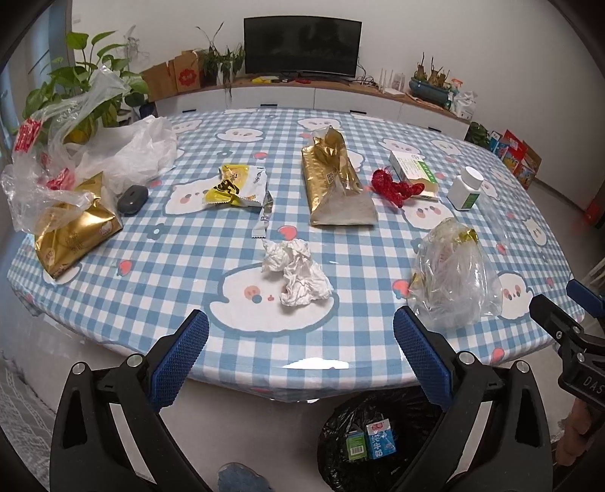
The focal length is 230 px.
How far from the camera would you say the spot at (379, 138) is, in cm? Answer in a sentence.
The camera sees the spot at (379, 138) at a depth of 45.4cm.
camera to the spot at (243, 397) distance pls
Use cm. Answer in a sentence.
Seen from the camera, the spot at (243, 397) lies at a depth of 52.0cm.
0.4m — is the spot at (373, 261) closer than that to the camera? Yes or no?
yes
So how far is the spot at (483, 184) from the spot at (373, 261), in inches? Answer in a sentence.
A string stretched from the spot at (483, 184) to the spot at (373, 261) would measure 15.4in.
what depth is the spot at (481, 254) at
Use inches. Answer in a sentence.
The z-distance from the camera to the spot at (481, 254) is 6.6in.
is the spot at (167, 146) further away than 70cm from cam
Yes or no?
no
